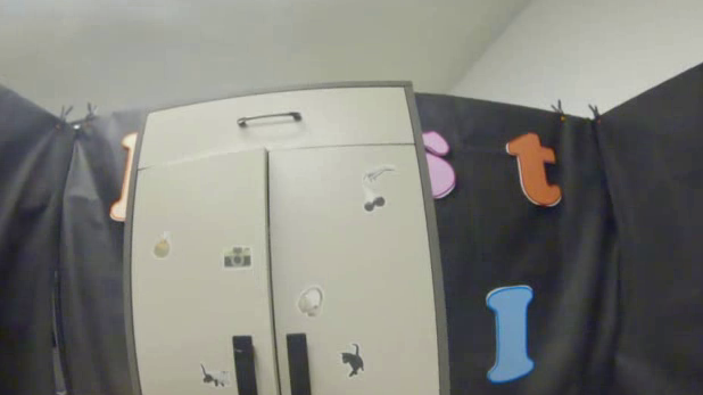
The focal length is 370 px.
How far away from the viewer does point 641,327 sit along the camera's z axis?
0.817 m

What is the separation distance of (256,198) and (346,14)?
7.014ft

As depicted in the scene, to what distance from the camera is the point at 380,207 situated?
0.591m

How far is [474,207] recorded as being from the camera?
1.006m

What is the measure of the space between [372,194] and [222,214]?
0.242m

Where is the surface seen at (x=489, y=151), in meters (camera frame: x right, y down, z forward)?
(0.429, -0.179, 1.090)

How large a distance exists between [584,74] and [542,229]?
1109mm

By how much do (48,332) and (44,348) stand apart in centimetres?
5.3

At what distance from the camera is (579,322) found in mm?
891

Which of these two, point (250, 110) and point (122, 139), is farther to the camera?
point (122, 139)

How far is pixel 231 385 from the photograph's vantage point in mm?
424

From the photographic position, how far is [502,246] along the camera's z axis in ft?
3.182

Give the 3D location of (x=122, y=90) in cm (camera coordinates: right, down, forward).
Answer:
(-170.8, -105.3, 230.5)

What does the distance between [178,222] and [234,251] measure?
117 millimetres

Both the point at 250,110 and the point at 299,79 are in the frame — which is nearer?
the point at 250,110

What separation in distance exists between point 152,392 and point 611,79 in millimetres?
1977

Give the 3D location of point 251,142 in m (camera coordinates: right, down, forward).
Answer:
(-0.176, -0.117, 0.636)

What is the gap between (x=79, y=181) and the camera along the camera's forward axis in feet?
2.896

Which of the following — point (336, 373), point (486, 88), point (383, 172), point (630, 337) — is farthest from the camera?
point (486, 88)

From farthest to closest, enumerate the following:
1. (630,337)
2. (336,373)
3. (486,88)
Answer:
(486,88) > (630,337) > (336,373)

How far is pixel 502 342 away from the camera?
2.858 feet

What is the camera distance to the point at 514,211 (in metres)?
1.015

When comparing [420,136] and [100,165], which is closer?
[420,136]
